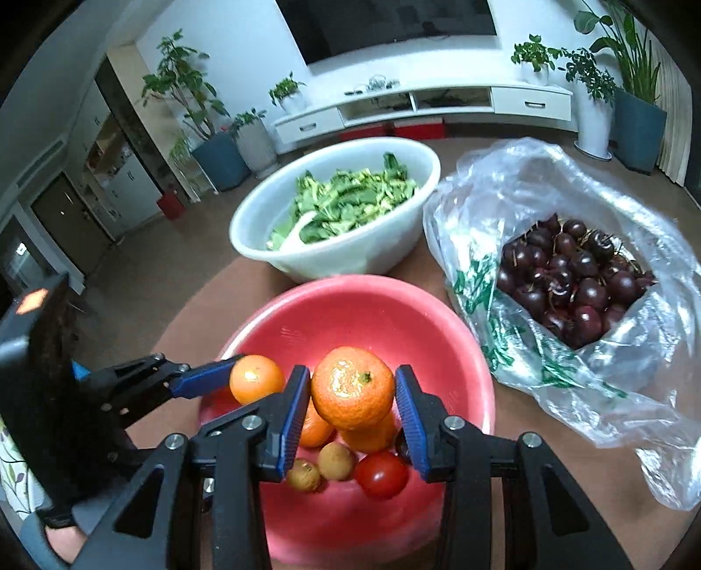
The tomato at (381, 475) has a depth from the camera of 13.4 centimetres.
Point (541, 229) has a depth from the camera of 20.8 centimetres.
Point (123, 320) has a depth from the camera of 152.3 centimetres.
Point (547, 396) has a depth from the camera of 11.4 centimetres.
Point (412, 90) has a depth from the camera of 120.6 centimetres.
